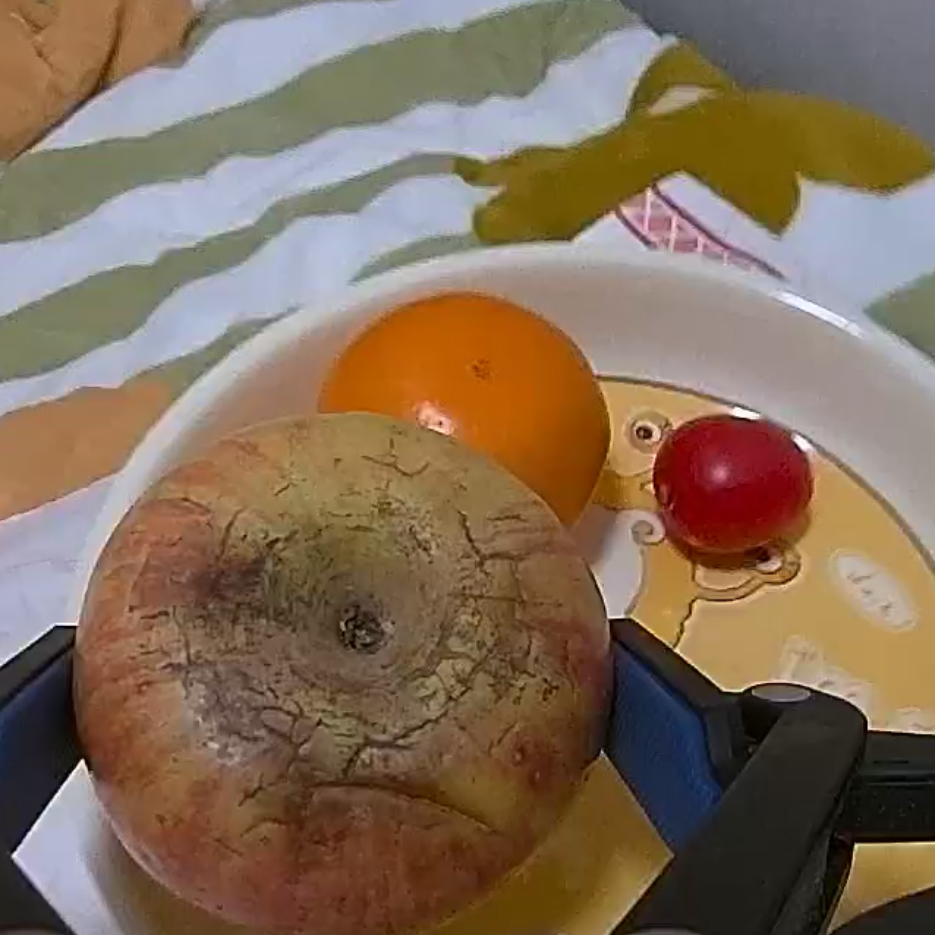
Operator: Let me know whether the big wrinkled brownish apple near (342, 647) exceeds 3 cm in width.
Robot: yes
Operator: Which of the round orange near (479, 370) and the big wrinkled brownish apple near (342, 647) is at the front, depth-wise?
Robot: the big wrinkled brownish apple
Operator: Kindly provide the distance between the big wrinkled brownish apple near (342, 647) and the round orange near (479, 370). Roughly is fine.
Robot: 10 cm
